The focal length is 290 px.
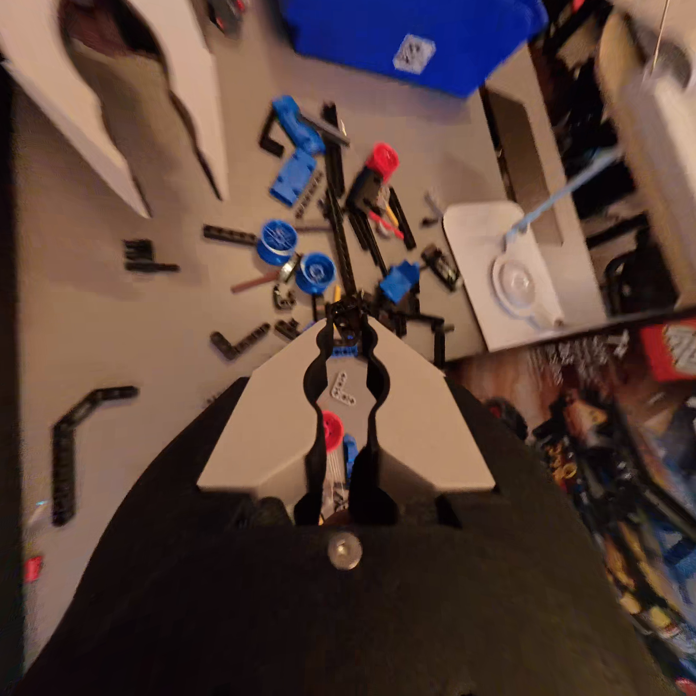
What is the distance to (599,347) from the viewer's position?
0.184m

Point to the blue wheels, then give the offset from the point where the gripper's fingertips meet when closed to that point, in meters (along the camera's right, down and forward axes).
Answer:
(315, 272), offset (-0.028, -0.050, 0.098)

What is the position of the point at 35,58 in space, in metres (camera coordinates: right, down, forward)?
(-0.124, -0.115, 0.116)

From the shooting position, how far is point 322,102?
0.302 metres

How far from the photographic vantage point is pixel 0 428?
151 millimetres

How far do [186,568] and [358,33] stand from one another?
1.412 ft

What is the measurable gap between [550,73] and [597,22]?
0.816 feet

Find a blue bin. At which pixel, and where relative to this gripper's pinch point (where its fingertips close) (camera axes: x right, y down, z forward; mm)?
(414,38), offset (70, -315, 159)

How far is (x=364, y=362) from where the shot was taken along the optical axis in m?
0.265

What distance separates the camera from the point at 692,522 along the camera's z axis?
154 mm

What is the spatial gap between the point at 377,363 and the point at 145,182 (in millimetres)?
234

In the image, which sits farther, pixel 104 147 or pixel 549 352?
pixel 549 352

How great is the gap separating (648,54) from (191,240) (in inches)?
14.09

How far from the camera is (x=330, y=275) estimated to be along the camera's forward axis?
249mm

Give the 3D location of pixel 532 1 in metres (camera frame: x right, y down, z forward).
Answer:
(0.213, -0.400, 0.337)

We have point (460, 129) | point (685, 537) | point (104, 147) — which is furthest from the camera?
point (460, 129)

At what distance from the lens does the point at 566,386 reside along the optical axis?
0.663ft

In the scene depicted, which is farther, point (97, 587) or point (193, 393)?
point (193, 393)

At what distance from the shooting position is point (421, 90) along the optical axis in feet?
1.234
